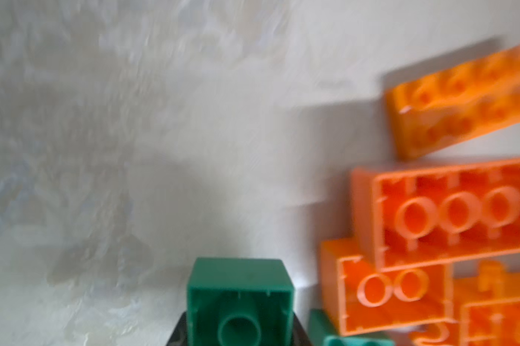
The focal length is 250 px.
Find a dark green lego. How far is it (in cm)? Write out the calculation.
Position in the image: (240, 292)
Endpoints: (188, 333), (291, 333)
Span in pixels = 291 − 188 = 103 px
Real span ≈ 3.1 cm
Distance = focal length × real span / span in pixels = 250 × 3.1 / 103 = 7.5 cm
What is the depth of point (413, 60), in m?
0.119
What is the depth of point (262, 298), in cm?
8.0
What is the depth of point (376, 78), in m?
0.118
